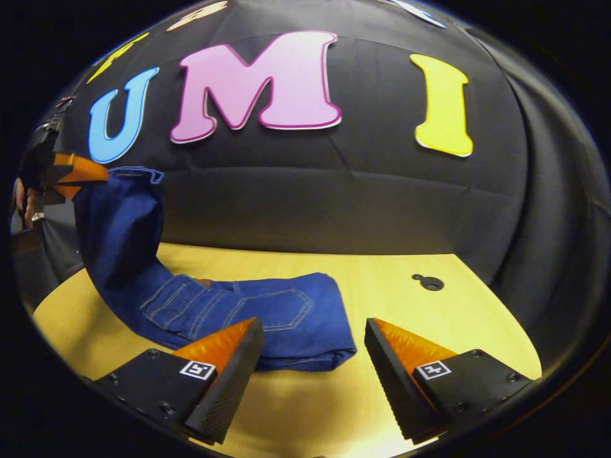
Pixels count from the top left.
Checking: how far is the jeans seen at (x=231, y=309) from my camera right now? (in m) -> 0.282 m.
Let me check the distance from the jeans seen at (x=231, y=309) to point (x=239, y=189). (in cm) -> Roughly 27.4 cm.
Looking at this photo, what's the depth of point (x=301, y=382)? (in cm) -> Maybe 17.6 cm.
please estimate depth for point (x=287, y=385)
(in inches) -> The camera is 6.7 in from point (x=287, y=385).
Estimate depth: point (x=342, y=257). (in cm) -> I'd estimate 48.6 cm.
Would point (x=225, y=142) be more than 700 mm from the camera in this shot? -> nope
